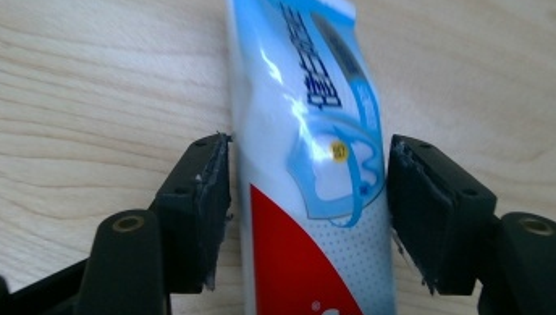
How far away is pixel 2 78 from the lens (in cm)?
11.7

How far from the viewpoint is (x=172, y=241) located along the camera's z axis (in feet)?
0.24

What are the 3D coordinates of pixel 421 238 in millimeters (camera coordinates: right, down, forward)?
(33, 19, 81)

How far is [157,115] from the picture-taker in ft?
0.40

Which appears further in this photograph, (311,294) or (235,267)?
(235,267)

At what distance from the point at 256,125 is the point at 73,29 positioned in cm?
8.9

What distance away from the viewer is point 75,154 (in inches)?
4.59

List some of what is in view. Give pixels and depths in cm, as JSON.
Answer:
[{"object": "toothpaste tube", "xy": [304, 167], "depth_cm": 7.6}]

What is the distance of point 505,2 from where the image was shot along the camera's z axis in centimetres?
14.5

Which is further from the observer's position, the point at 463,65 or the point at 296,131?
the point at 463,65

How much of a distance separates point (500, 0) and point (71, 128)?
174 millimetres

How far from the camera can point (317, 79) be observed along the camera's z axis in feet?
0.27

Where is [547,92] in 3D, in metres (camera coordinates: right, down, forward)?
(0.109, -0.026, 0.141)

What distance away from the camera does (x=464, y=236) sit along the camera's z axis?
0.07m

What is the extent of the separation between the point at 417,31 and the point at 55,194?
14.4cm

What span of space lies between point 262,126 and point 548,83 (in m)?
0.13

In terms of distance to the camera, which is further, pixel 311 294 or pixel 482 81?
pixel 482 81

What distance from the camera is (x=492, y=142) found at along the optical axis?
0.14 metres
